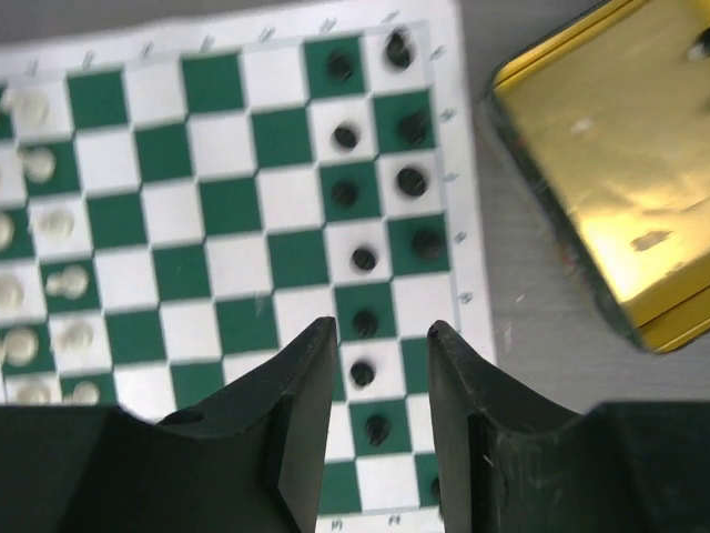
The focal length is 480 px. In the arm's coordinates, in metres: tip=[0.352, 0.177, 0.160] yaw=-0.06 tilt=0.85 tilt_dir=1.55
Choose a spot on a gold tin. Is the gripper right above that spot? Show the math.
Gold tin: at (627, 139)
Going straight down, the gripper lands at: (392, 295)
Offset right in the picture: about 0.140 m
Offset up in the picture: about 0.094 m
Picture right, in the arm's axes = (cos(yaw), sin(yaw)) = (cos(-0.06), sin(-0.06)) = (0.998, -0.060)
Picture up, in the arm's axes = (-sin(yaw), cos(yaw)) = (0.060, 0.998)
Move = offset right * picture right + offset up * picture up = 0.140 * (0.998, -0.060) + 0.094 * (0.060, 0.998) = (0.145, 0.085) m
New position = tip + move = (0.352, 0.177) + (0.145, 0.085) = (0.497, 0.262) m
Length of the move = sqrt(0.145^2 + 0.085^2) = 0.168 m
Lined up (within 0.02 m)? 0.168 >= 0.02, so no
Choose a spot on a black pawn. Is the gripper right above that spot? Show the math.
Black pawn: at (412, 180)
Going straight down, the gripper lands at: (392, 295)
Offset right in the picture: about 0.012 m
Offset up in the picture: about 0.069 m
Picture right, in the arm's axes = (cos(yaw), sin(yaw)) = (cos(-0.06), sin(-0.06)) = (0.998, -0.060)
Picture up, in the arm's axes = (-sin(yaw), cos(yaw)) = (0.060, 0.998)
Move = offset right * picture right + offset up * picture up = 0.012 * (0.998, -0.060) + 0.069 * (0.060, 0.998) = (0.016, 0.068) m
New position = tip + move = (0.352, 0.177) + (0.016, 0.068) = (0.368, 0.245) m
Length of the move = sqrt(0.016^2 + 0.068^2) = 0.070 m
Lined up (within 0.02 m)? 0.070 >= 0.02, so no
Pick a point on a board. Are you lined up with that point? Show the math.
Board: at (156, 228)
Going straight down, the gripper lands at: (392, 295)
Offset right in the picture: about -0.146 m
Offset up in the picture: about 0.041 m
Picture right, in the arm's axes = (cos(yaw), sin(yaw)) = (cos(-0.06), sin(-0.06)) = (0.998, -0.060)
Picture up, in the arm's axes = (-sin(yaw), cos(yaw)) = (0.060, 0.998)
Move = offset right * picture right + offset up * picture up = -0.146 * (0.998, -0.060) + 0.041 * (0.060, 0.998) = (-0.143, 0.050) m
New position = tip + move = (0.352, 0.177) + (-0.143, 0.050) = (0.209, 0.227) m
Length of the move = sqrt((-0.143)^2 + 0.050^2) = 0.151 m
Lined up (within 0.02 m)? 0.151 >= 0.02, so no
